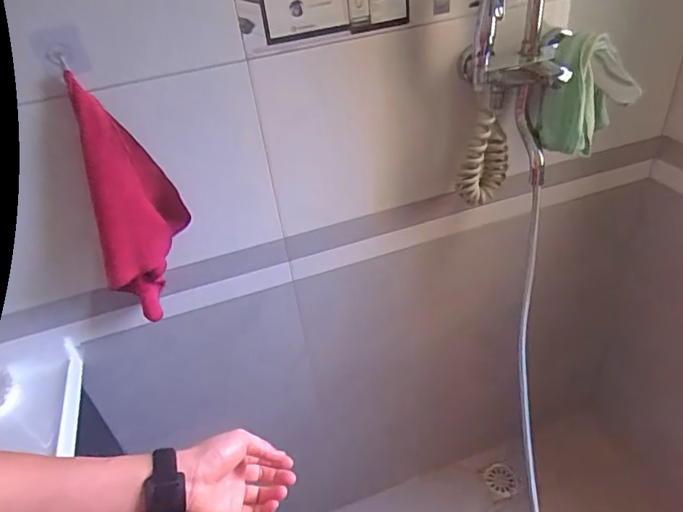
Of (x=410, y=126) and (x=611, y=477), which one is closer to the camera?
(x=410, y=126)

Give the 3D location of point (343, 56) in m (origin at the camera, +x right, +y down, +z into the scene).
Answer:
(0.003, -0.282, 0.723)

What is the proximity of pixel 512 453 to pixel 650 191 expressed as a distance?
82.2cm

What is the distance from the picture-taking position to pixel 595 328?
1.327 metres

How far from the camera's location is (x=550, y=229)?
121.7 cm

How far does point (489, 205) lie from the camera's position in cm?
99.9

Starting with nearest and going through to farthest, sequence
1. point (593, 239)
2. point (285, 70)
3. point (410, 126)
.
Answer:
point (285, 70)
point (410, 126)
point (593, 239)

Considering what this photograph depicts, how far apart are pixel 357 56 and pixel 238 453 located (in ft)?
1.777

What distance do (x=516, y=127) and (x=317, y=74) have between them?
329mm

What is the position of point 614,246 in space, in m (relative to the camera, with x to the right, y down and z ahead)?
(0.642, -0.022, 1.203)

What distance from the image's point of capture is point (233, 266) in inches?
34.64

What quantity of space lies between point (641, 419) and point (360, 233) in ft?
3.028

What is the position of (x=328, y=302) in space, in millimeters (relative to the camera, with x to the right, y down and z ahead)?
(-25, 89, 974)

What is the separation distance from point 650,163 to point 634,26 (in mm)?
270

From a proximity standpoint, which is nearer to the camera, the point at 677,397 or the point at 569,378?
the point at 677,397

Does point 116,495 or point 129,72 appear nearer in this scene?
point 116,495

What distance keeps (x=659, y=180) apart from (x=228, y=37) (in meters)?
0.881

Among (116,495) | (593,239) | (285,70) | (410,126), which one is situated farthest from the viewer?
(593,239)

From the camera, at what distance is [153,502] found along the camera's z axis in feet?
1.561

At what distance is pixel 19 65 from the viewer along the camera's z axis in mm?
595

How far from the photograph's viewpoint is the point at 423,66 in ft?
2.507

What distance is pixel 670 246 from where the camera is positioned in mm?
1127

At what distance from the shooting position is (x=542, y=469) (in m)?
1.394
